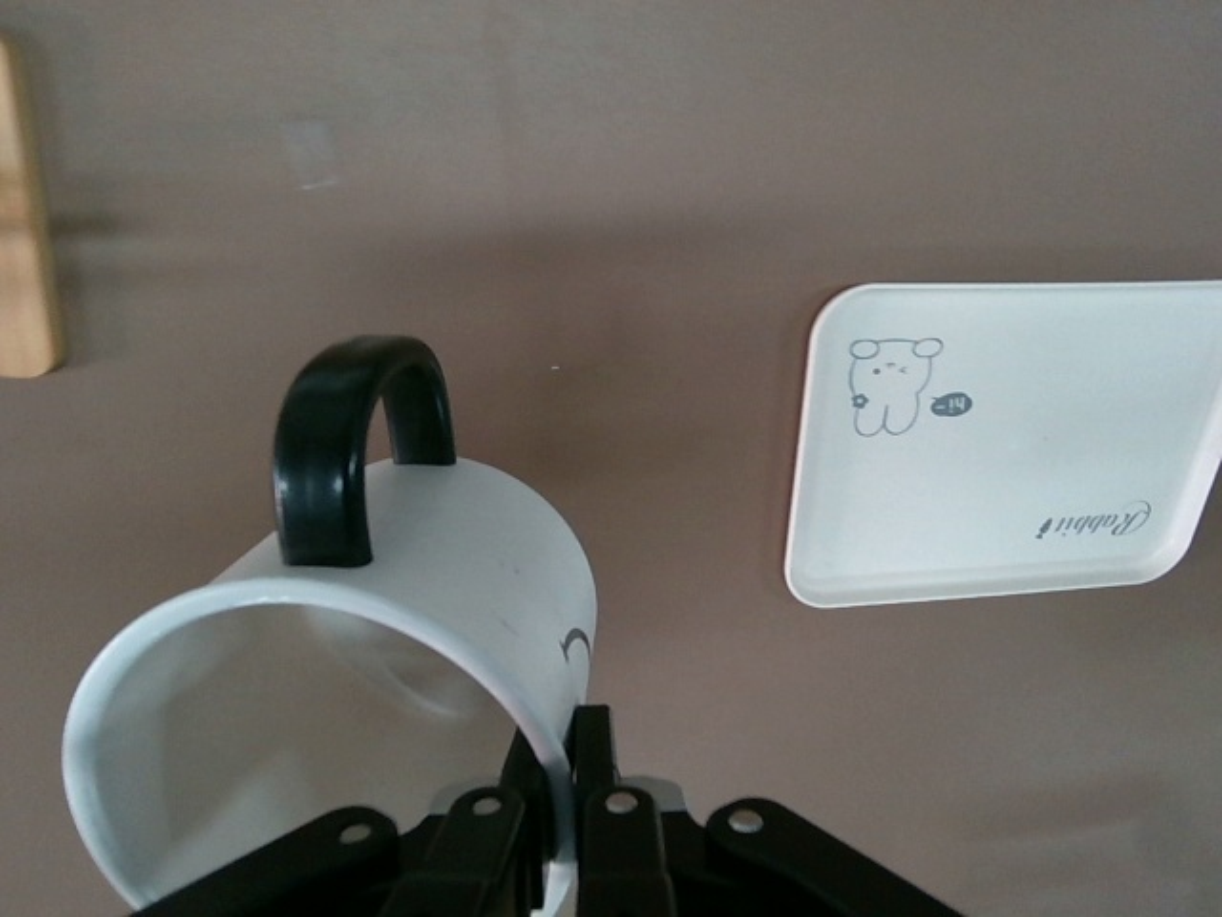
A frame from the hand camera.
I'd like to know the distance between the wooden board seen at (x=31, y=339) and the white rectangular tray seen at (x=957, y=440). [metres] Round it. 0.53
